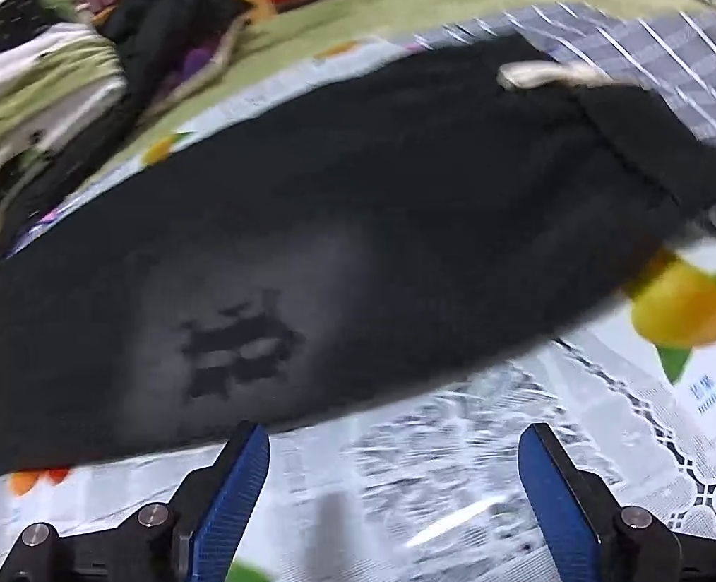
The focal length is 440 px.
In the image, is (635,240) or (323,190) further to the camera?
(323,190)

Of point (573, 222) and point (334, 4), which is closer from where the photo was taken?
point (573, 222)

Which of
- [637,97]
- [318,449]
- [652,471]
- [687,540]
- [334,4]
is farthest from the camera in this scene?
[334,4]

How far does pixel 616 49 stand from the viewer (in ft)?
1.000

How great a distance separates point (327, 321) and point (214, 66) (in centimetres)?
65.6

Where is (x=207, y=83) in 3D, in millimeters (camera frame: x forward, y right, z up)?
(677, -270, 367)

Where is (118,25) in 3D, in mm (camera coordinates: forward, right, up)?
(658, -491, 537)

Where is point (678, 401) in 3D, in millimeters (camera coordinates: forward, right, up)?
(123, 117, -39)

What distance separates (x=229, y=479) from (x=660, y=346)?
16.0 centimetres

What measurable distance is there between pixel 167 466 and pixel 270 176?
215 millimetres

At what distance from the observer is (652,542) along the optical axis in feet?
0.184

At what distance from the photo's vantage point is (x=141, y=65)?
0.588m

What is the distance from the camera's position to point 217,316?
0.215 meters

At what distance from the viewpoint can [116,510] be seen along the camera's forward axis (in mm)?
181

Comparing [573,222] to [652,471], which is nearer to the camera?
[652,471]

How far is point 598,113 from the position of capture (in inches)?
7.86

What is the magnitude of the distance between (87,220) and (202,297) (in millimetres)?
290

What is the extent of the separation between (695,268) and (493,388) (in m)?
0.117

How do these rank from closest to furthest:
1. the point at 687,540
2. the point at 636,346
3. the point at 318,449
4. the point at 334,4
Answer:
the point at 687,540 < the point at 636,346 < the point at 318,449 < the point at 334,4

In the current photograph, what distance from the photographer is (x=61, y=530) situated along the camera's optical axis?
179 mm

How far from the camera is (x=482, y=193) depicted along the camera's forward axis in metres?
0.203

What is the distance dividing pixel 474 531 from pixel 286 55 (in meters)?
0.703

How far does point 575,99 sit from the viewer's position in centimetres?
21.0
